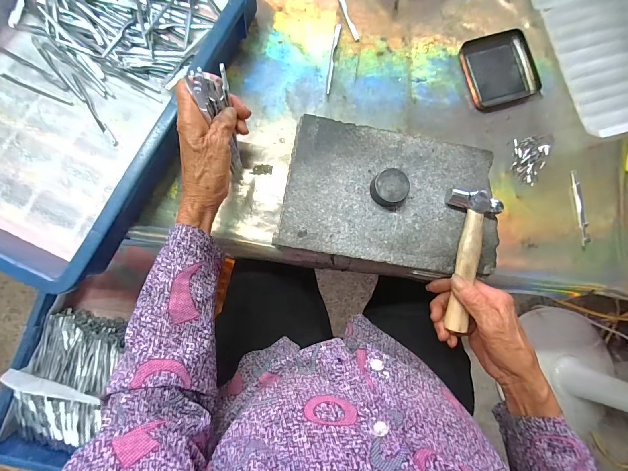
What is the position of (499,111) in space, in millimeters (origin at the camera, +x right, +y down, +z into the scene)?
(269, -180, 452)

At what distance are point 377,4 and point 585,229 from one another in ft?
1.423

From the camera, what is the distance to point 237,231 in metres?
0.390

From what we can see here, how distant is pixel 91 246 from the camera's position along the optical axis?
0.975 ft

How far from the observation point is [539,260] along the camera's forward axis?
42.0 centimetres

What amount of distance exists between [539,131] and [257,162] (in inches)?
16.14

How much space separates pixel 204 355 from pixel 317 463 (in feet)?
0.427

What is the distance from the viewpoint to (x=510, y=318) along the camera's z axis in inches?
11.88

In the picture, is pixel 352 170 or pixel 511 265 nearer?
pixel 352 170

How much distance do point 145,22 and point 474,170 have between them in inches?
17.69

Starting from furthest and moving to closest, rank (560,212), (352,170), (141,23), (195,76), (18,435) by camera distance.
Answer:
(18,435)
(560,212)
(141,23)
(352,170)
(195,76)

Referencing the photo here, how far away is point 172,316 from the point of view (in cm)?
27.0

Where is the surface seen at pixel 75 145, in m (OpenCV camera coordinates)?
(-0.289, -0.109, 0.376)

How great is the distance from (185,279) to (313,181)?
16.5 centimetres

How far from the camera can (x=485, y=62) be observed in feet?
1.485

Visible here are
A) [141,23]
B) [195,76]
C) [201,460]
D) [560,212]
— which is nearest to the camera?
[201,460]

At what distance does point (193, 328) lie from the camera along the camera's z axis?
0.902 ft

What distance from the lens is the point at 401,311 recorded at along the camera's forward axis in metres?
0.485

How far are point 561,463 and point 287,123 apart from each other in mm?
456

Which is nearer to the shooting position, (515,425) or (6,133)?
(515,425)

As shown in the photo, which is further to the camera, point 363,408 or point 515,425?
point 515,425

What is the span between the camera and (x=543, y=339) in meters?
0.969

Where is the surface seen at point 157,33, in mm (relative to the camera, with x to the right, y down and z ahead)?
(-203, -261, 402)
